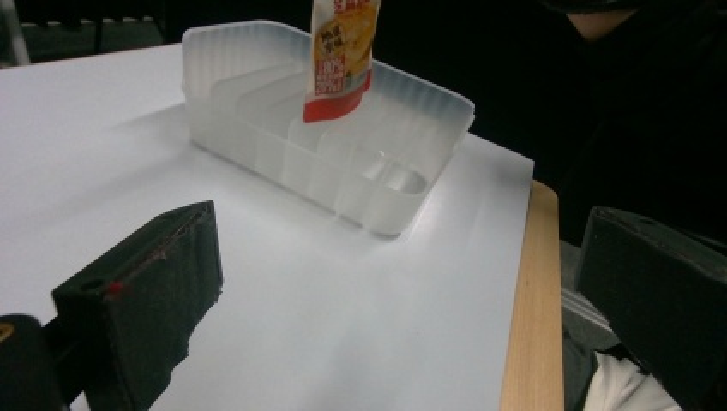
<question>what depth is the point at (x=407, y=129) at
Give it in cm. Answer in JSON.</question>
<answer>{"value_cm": 38.4}</answer>
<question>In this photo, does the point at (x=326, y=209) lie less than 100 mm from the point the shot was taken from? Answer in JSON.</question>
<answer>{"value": false}</answer>
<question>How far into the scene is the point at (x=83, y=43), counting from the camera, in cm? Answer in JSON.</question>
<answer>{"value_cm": 186.4}</answer>
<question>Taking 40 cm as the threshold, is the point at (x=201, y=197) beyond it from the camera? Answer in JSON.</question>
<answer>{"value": false}</answer>
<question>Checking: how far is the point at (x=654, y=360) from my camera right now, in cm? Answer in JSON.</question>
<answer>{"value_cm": 6.9}</answer>
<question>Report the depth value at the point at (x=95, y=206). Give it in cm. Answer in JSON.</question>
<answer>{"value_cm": 25.0}</answer>
